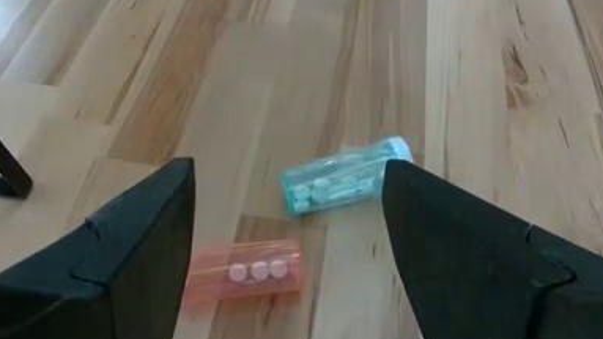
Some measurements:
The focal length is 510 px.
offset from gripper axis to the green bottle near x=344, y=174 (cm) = 3.3 to the right and 6.3 down
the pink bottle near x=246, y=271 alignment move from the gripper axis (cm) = 1.3 to the left and 9.6 down
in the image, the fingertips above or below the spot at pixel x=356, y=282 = above
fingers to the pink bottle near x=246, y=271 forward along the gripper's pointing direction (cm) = 9.0
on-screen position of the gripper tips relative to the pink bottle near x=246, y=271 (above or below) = above
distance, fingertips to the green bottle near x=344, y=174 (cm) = 14.0
